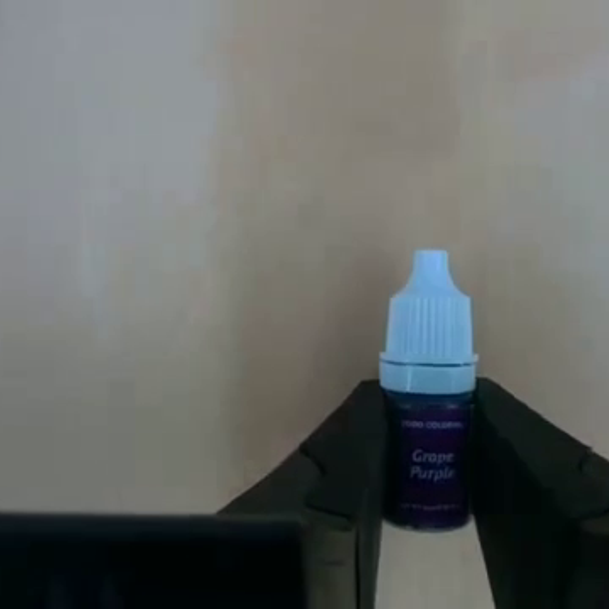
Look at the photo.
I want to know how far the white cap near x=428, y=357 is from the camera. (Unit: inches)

3 in

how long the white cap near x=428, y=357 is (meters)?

0.02 m

